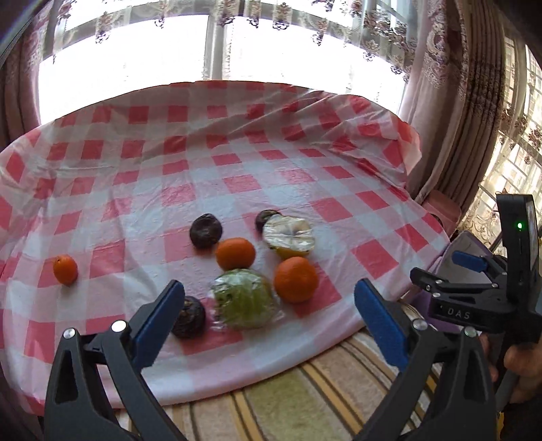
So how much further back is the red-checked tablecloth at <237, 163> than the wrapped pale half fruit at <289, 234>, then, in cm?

18.9 centimetres, approximately.

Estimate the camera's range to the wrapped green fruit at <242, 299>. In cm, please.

Roughly 16.3 centimetres from the viewpoint.

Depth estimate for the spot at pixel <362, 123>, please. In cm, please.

I'd say 43.6 centimetres.

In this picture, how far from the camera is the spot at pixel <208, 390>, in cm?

Close to 12.4 centimetres.

